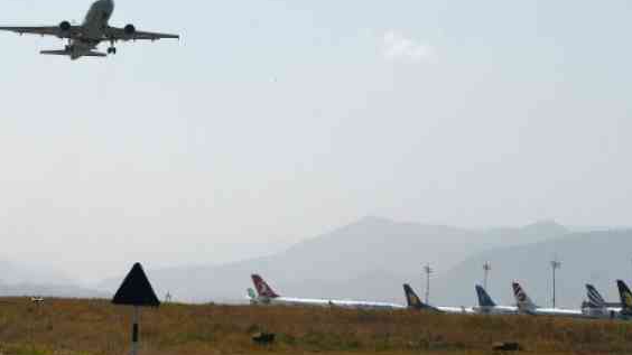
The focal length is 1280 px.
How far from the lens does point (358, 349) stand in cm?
4938

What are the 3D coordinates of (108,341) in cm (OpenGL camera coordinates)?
(-741, -584, -4527)

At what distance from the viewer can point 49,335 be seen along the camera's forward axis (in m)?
49.3

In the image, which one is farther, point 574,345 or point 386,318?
point 386,318

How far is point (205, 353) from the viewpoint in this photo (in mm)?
42568

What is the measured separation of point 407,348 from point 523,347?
5.92 metres

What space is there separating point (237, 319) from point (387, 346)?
17.2 metres

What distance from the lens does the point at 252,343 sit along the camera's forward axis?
164ft

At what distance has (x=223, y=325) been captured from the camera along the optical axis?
61244 millimetres

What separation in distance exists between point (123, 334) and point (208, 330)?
21.0 ft

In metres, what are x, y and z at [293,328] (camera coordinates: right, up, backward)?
(-1.09, -7.20, -60.90)

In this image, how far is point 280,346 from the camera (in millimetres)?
50001

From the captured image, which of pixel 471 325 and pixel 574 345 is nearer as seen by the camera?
pixel 574 345

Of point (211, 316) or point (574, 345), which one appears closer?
point (574, 345)

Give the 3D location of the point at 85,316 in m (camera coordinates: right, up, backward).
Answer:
(-11.97, -7.22, -65.99)

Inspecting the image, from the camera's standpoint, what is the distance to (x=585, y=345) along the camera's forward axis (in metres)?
57.9

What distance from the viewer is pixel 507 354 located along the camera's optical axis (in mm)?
49417

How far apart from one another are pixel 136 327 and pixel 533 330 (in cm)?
4653

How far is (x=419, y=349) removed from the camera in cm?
5083

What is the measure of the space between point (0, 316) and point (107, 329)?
37.4 ft

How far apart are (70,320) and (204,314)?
1210cm
